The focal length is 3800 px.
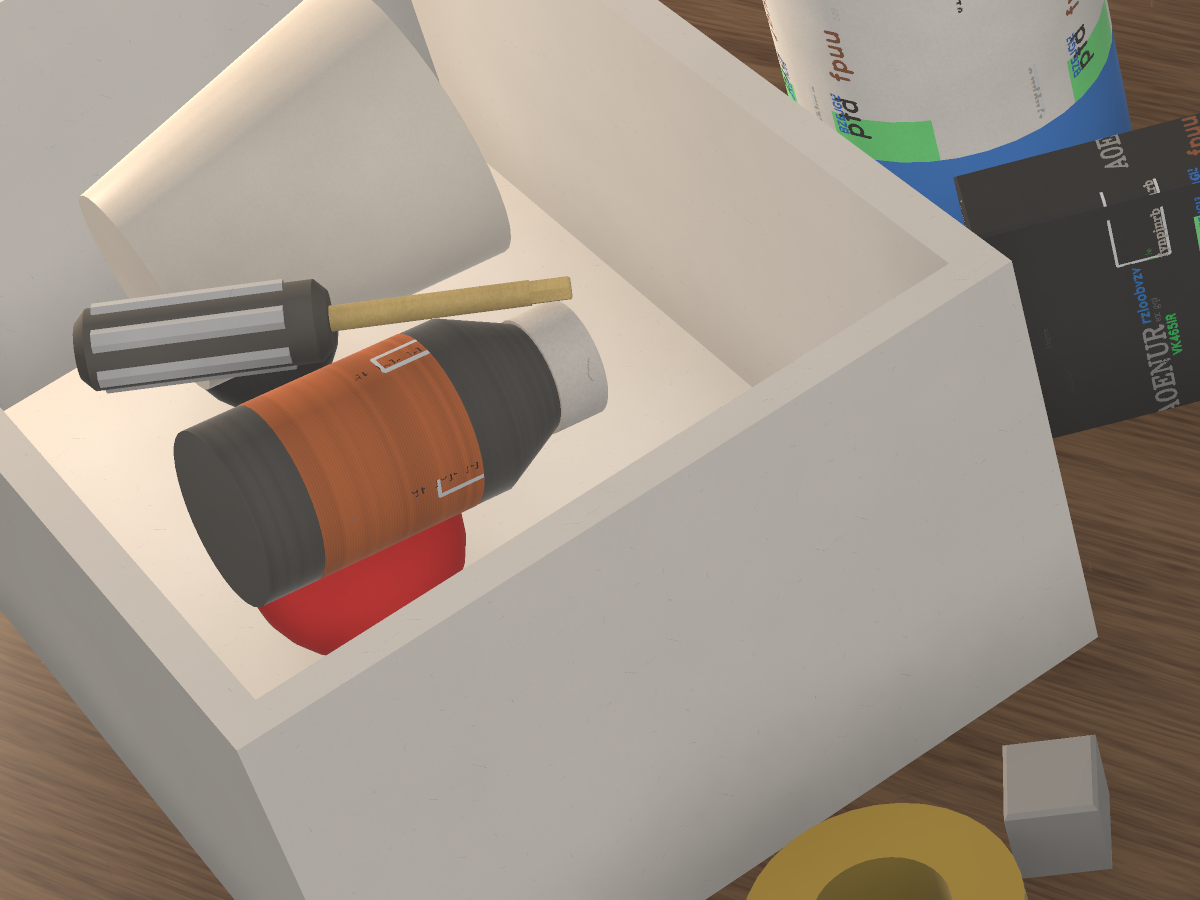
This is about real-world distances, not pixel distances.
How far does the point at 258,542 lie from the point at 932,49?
223mm

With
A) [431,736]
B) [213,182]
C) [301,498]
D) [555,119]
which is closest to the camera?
[431,736]

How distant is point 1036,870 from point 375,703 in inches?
6.44

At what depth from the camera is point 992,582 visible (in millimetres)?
876

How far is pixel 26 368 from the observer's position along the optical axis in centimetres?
106.5

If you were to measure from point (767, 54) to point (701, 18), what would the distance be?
0.03 m

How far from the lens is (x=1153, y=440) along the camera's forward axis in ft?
3.12

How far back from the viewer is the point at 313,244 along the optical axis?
952 mm

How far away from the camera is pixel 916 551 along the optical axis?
33.72 inches

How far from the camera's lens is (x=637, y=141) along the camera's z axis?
96.9 cm

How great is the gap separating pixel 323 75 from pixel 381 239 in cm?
4.4

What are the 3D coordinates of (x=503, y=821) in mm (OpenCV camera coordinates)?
(-21, 81, 828)

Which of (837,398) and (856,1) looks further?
(856,1)

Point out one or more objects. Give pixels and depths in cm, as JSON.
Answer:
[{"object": "cup", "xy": [305, 172], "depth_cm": 94.9}, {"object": "bottle", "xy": [382, 445], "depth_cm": 88.0}]

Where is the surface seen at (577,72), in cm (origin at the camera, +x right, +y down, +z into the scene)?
(-0.6, -9.7, 98.1)

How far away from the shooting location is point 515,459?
0.90 metres

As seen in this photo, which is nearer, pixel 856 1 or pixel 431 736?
pixel 431 736

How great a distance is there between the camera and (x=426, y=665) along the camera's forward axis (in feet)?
2.60
